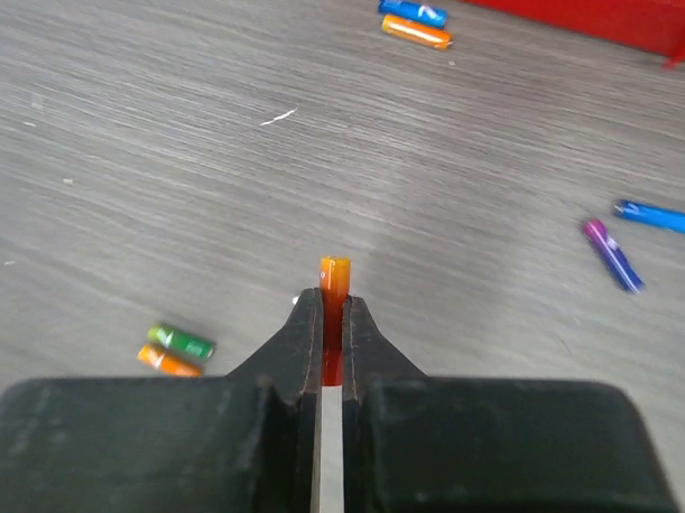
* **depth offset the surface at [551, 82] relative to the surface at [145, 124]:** -4.5 cm
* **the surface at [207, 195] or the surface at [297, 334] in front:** the surface at [297, 334]
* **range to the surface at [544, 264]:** 24.6 cm
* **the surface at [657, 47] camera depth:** 23.4 cm
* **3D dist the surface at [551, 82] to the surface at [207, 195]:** 21.9 cm
